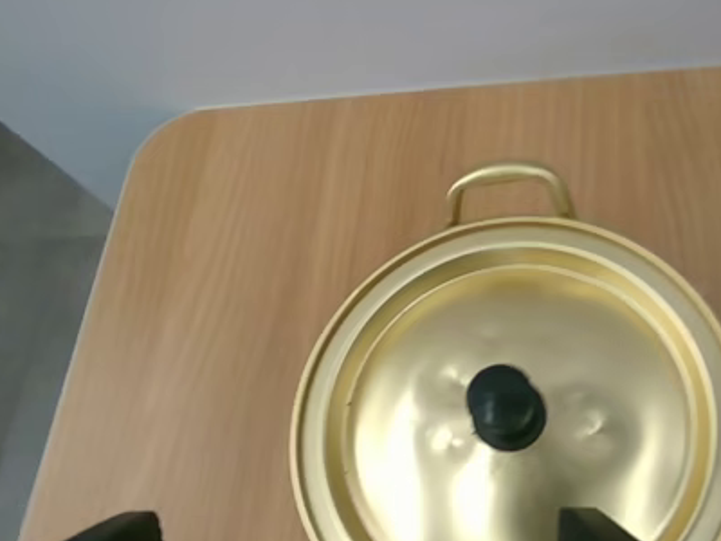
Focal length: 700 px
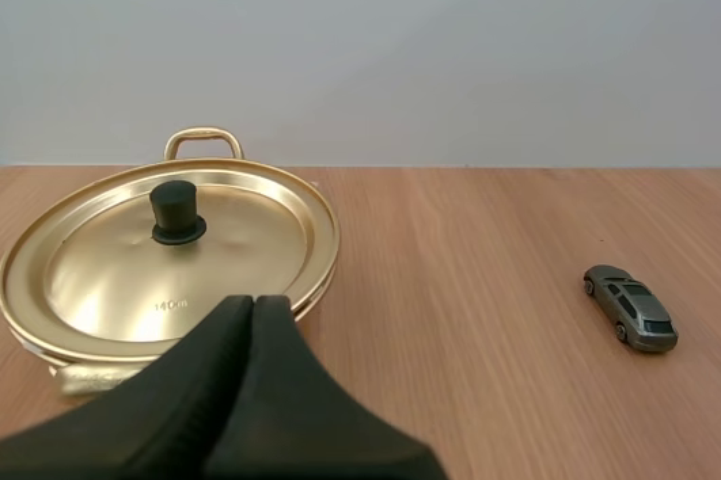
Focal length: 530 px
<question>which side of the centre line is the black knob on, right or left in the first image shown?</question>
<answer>right</answer>
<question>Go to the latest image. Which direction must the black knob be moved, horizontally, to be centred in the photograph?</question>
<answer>right</answer>
